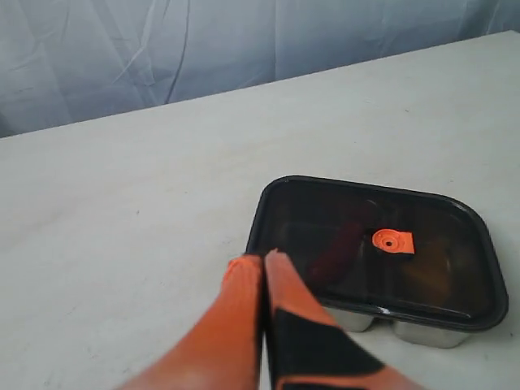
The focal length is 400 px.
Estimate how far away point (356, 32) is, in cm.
84.0
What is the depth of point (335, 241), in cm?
44.4
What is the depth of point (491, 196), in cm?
53.0
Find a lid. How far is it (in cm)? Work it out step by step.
Position in the image: (401, 255)
Edges: (252, 228), (500, 272)
Span in the image = √((500 − 252)² + (272 − 228)²) = 252 px
Real span ≈ 23.0 cm
Distance = focal length × real span ÷ span in the image = 400 × 23.0 ÷ 252 = 36.5 cm
